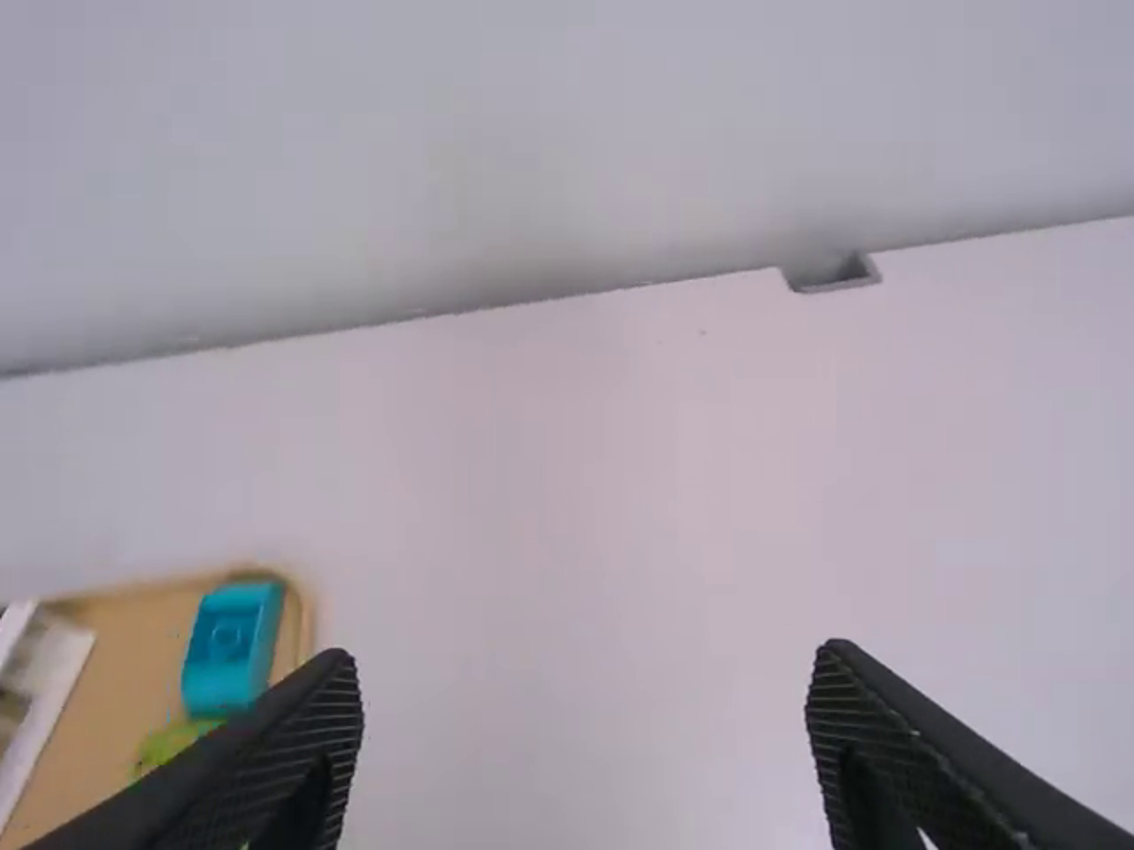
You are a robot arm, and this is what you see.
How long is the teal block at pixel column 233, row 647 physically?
6.1 cm
